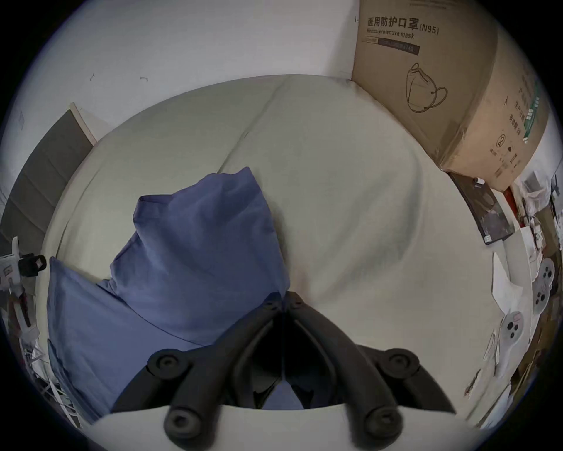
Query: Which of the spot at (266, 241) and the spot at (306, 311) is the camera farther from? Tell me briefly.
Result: Looks like the spot at (266, 241).
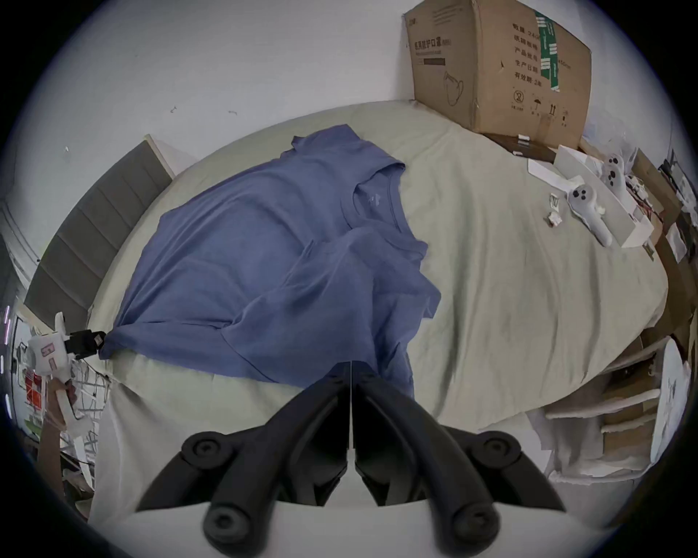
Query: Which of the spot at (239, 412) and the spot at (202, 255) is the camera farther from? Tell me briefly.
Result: Looks like the spot at (202, 255).
